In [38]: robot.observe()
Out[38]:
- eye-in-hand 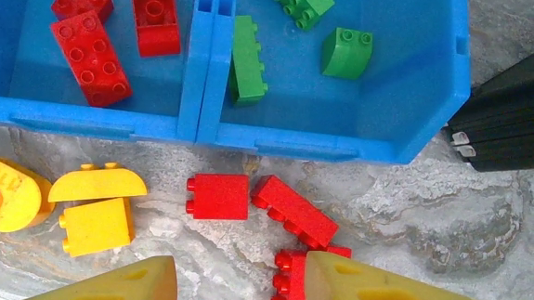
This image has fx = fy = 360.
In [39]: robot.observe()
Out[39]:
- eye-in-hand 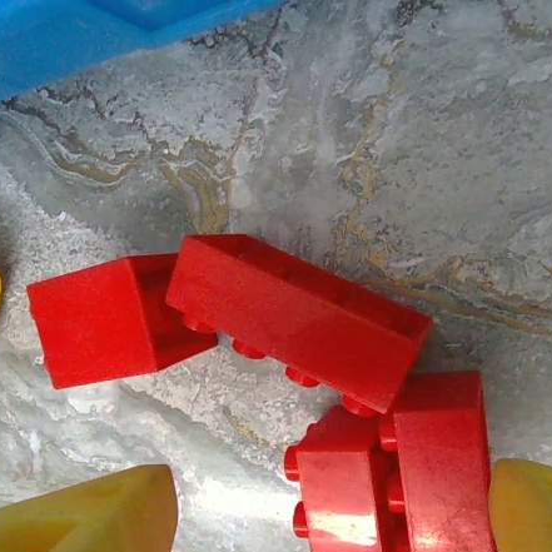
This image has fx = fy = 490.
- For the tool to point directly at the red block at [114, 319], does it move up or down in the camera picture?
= up
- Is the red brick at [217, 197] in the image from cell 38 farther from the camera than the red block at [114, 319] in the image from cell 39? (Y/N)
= Y
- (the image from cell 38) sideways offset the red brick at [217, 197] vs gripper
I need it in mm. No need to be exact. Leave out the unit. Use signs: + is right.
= -15
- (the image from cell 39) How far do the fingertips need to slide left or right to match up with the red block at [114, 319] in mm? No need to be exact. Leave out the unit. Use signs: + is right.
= -59
